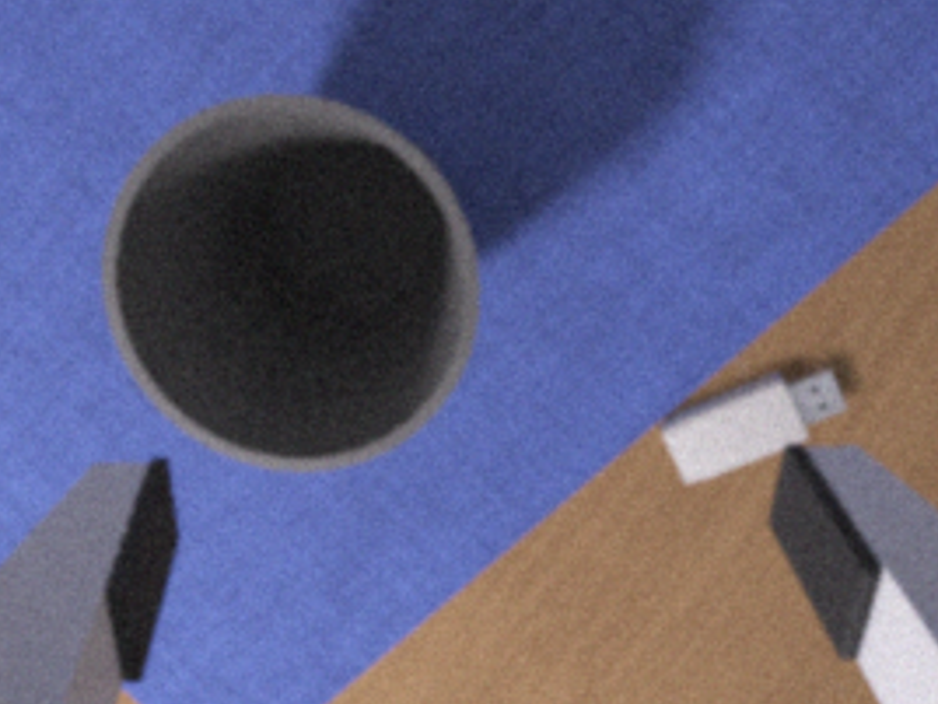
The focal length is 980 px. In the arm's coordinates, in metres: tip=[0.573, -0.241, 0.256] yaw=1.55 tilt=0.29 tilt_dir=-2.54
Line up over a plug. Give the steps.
Plug: at (750, 422)
Spot straight below the gripper: (524, 239)
Offset right in the image ≈ 0.061 m
Offset up in the image ≈ -0.047 m
Image right, in the arm's axes = (cos(yaw), sin(yaw)) = (cos(1.55), sin(1.55)) = (0.021, 1.000)
Image up, in the arm's axes = (-sin(yaw), cos(yaw)) = (-1.000, 0.021)
Move = offset right * image right + offset up * image up = 0.061 * (0.021, 1.000) + (-0.047) * (-1.000, 0.021) = (0.048, 0.060) m
Goal = tip + move = (0.573, -0.241) + (0.048, 0.060) = (0.621, -0.181) m
Distance to move = sqrt(0.048^2 + 0.060^2) = 0.077 m
Lined up already (within 0.02 m)? 0.077 >= 0.02, so no
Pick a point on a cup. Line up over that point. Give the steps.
Cup: at (292, 281)
Spot straight below the gripper: (524, 239)
Offset right in the image ≈ -0.065 m
Offset up in the image ≈ -0.012 m
Image right, in the arm's axes = (cos(yaw), sin(yaw)) = (cos(1.55), sin(1.55)) = (0.021, 1.000)
Image up, in the arm's axes = (-sin(yaw), cos(yaw)) = (-1.000, 0.021)
Move = offset right * image right + offset up * image up = -0.065 * (0.021, 1.000) + (-0.012) * (-1.000, 0.021) = (0.011, -0.065) m
Goal = tip + move = (0.573, -0.241) + (0.011, -0.065) = (0.584, -0.306) m
Distance to move = sqrt(0.011^2 + (-0.065)^2) = 0.066 m
Lined up already (within 0.02 m)? 0.066 >= 0.02, so no
